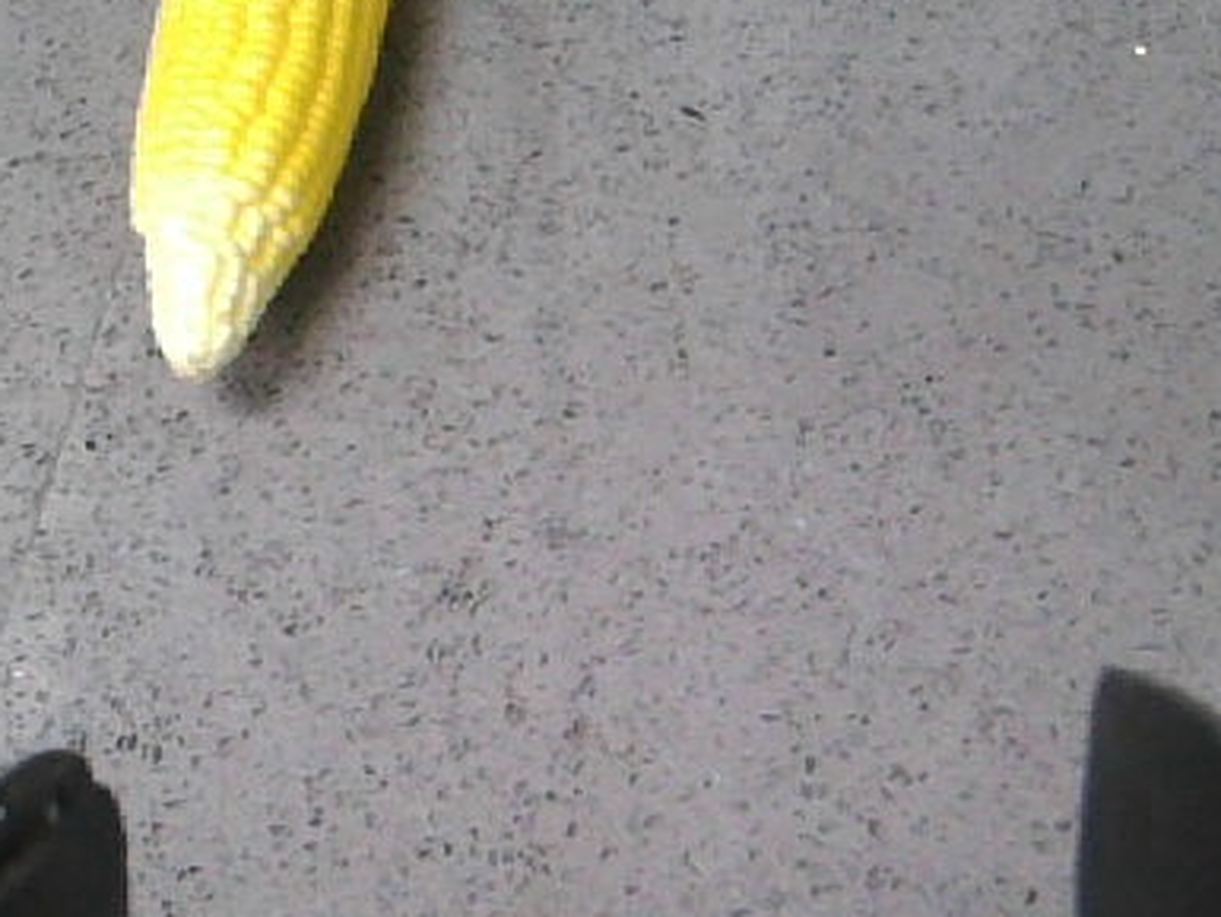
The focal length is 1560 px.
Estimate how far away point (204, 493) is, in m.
0.309
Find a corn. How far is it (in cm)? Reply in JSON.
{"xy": [271, 14], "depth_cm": 32.1}
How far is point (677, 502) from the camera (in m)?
0.303
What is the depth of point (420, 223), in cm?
34.6
